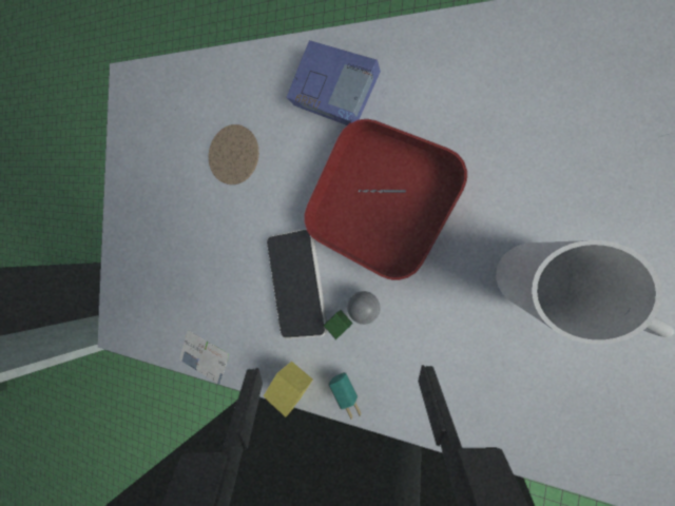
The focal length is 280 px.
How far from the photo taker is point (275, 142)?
38.7cm

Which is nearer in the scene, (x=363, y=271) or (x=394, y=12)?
(x=363, y=271)

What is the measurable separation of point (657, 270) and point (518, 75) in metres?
0.24

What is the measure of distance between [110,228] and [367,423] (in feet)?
1.77

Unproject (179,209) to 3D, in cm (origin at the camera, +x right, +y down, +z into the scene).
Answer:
(-25.5, -7.1, 44.4)

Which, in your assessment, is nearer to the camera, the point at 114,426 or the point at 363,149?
the point at 363,149

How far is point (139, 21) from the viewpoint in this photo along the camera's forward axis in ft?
5.32

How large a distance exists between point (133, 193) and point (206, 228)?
0.17 m

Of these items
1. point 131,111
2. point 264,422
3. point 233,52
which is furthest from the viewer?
point 264,422

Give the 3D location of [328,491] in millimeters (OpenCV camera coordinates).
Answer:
(-21, 558, 642)

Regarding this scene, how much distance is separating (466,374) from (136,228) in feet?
1.81

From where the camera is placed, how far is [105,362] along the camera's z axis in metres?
1.78

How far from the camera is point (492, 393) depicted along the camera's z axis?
308 millimetres

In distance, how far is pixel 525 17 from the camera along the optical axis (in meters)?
0.29

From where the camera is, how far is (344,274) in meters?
0.36

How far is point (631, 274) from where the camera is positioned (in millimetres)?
196

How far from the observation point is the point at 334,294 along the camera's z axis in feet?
1.20

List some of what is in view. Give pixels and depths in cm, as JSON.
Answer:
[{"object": "ball", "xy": [363, 307], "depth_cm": 31.2}, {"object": "block", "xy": [338, 324], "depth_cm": 33.8}, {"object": "phone", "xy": [296, 285], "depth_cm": 37.2}, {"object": "box", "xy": [333, 82], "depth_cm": 33.3}, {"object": "charger", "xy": [344, 393], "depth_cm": 33.8}, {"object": "tray", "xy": [384, 216], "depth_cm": 33.8}]
